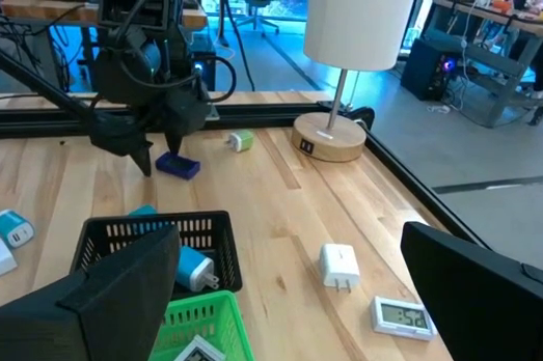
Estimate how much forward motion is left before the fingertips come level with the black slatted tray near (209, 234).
roughly 25.9 centimeters
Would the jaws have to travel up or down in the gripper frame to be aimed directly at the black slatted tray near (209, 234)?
down
